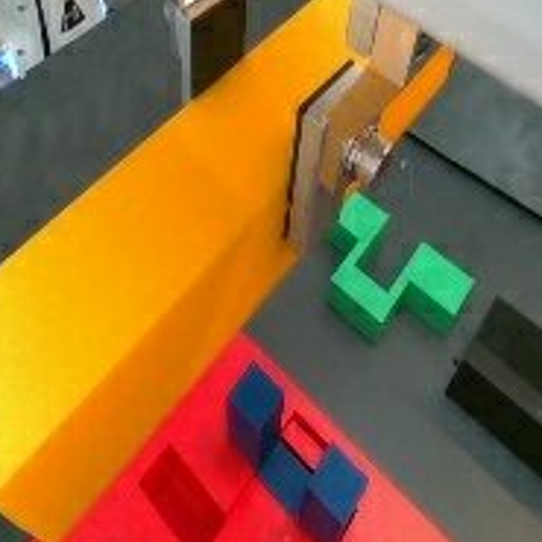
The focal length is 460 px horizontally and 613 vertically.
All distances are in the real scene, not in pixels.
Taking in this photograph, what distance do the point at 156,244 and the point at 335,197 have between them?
0.055 meters

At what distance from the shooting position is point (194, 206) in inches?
5.07

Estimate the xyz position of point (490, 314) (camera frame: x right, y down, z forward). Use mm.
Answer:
(217, 33, 475)

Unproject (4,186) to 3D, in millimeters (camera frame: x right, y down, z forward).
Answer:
(-240, -58, 391)

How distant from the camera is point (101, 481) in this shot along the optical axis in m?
0.124

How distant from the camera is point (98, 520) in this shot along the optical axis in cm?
32.8

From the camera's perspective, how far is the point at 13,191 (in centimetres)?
39.6

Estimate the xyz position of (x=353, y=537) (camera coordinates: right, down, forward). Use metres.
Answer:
(0.059, 0.145, 0.338)

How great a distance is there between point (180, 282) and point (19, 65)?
0.565 metres

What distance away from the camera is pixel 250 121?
0.146 metres

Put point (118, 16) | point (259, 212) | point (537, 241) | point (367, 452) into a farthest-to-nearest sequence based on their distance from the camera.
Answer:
point (537, 241)
point (118, 16)
point (367, 452)
point (259, 212)

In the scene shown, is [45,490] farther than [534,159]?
No

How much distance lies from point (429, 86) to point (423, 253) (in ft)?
1.018

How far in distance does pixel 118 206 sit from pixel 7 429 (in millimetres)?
52

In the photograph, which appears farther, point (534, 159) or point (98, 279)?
point (534, 159)

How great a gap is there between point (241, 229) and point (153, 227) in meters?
0.024

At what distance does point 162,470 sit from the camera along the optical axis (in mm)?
372

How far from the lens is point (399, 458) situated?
1.393ft

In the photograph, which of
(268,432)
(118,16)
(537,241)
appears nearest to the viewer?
(268,432)

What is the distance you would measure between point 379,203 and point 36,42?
1.463 feet

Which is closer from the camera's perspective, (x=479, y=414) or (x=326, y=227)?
(x=326, y=227)

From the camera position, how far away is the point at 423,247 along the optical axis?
0.507 meters

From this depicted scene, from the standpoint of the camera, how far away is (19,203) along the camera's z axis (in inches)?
15.71
